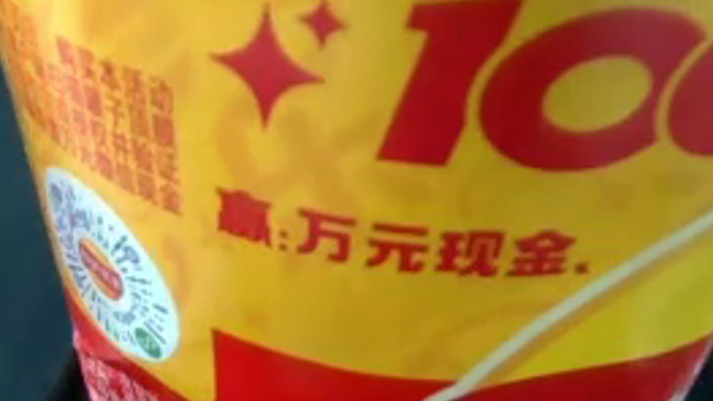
pixel (120,391) depth: 2.7in
the can at (500,226) z-depth: 2.0in
true distance pixel (142,331) to the can at (500,226): 1.0in
